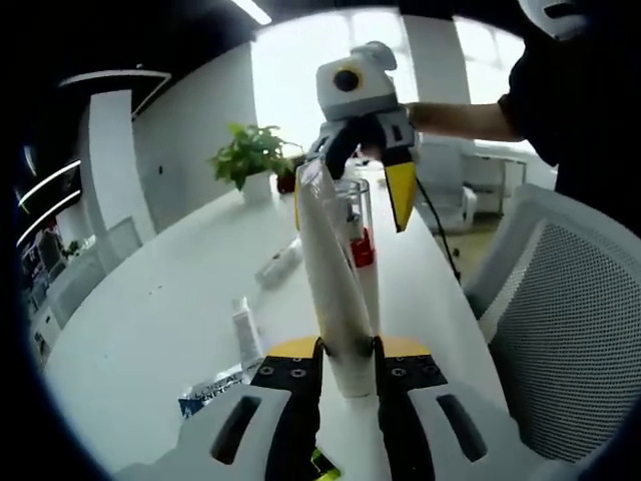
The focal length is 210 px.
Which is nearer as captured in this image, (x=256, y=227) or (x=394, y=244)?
(x=394, y=244)

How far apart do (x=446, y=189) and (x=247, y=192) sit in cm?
134.7

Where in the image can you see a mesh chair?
[561, 321]

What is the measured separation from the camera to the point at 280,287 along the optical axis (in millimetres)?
316

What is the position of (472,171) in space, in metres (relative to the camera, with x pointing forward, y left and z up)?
(1.786, -1.330, 0.763)

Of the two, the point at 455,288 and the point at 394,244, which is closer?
the point at 455,288

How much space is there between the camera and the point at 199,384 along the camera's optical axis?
160mm

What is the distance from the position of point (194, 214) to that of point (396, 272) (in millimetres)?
1095

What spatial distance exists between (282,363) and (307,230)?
0.06 meters

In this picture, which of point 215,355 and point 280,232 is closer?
point 215,355

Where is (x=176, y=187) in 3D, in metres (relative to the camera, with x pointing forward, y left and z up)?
(2.050, 2.147, 0.758)

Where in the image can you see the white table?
[150,321]

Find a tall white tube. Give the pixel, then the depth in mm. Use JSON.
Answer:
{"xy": [336, 271], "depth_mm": 77}

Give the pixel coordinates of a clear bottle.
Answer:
(359,241)

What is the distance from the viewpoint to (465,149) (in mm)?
1740

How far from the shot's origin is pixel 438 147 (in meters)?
1.33

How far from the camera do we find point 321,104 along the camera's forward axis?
178mm

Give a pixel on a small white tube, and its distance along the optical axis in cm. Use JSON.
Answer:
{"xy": [246, 331], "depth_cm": 20.2}

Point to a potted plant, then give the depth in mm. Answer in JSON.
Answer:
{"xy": [250, 155], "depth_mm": 721}

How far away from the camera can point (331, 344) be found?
9.7 cm

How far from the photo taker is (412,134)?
6.04 inches

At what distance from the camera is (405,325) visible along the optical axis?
22.2cm

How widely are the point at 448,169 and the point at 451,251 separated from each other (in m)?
0.67
